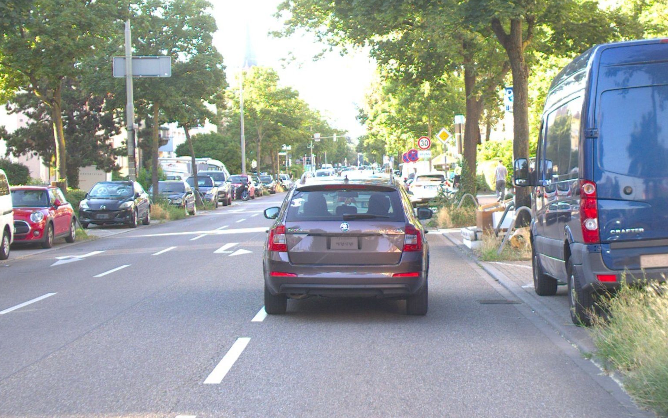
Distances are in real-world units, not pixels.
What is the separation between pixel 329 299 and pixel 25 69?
26507 millimetres

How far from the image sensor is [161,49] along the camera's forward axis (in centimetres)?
5524

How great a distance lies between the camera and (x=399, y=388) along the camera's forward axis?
1058cm

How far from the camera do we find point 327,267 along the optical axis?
14501mm

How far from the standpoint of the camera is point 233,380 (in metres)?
10.9

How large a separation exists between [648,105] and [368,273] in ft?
10.4

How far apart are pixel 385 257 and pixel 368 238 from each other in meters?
0.27

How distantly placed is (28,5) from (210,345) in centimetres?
1329

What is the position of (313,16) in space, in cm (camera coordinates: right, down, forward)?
(-53, -502, 3898)

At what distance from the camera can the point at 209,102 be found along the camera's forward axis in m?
67.0

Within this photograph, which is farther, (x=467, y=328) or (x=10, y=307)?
(x=10, y=307)

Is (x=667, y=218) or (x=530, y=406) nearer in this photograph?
(x=530, y=406)

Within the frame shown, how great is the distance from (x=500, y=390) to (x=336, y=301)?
4.32 meters

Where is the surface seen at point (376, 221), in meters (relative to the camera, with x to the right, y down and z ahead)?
(0.42, 0.13, 14.49)

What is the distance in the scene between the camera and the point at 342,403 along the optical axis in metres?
9.90

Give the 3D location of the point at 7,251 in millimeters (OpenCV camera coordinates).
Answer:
(-6533, 837, 29778)

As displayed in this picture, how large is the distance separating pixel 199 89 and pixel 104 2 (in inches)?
618

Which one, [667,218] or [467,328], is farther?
[467,328]

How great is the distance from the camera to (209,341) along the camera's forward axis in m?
13.5

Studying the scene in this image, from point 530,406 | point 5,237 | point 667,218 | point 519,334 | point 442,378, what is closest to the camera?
point 530,406

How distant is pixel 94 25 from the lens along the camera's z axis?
3772 centimetres

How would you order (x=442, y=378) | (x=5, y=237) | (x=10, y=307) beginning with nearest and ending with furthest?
(x=442, y=378) → (x=10, y=307) → (x=5, y=237)

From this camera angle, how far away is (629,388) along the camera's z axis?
10.6 meters
